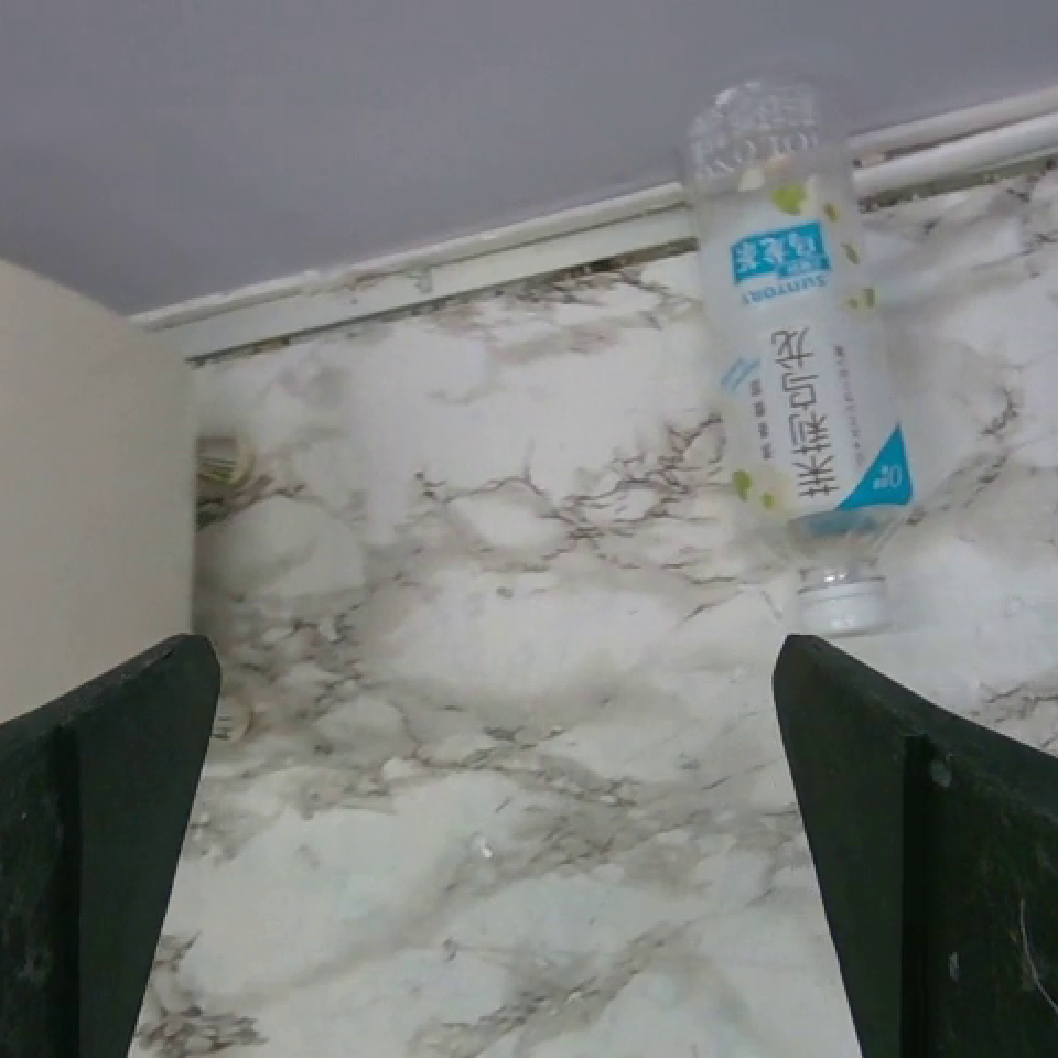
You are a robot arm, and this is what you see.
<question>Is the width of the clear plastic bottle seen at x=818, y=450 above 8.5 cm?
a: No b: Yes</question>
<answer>a</answer>
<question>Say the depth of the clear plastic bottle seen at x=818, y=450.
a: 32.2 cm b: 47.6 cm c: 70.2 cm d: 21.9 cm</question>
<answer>a</answer>
